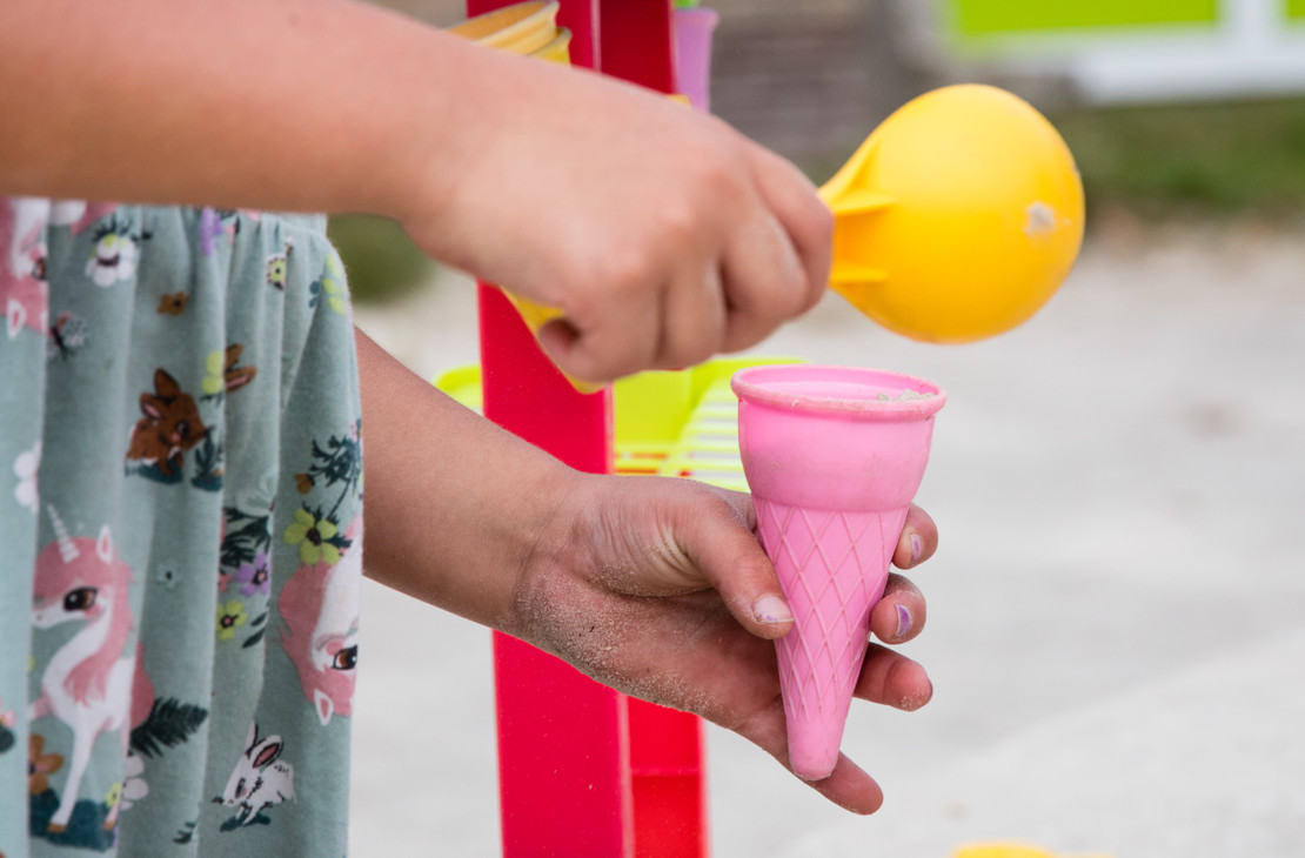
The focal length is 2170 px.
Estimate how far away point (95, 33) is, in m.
0.350
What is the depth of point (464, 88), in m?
0.364
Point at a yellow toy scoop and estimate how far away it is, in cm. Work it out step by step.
Location: (948, 216)
Opposite edges: (536, 330), (1077, 174)
Size in the image = sqrt((1077 - 536)^2 + (330 - 174)^2) = 563 px
Physical size ≈ 14.0 cm
Distance from the camera = focal length * physical size / size in the image = 2170 * 14.0 / 563 = 54.0 cm
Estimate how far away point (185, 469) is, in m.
0.433
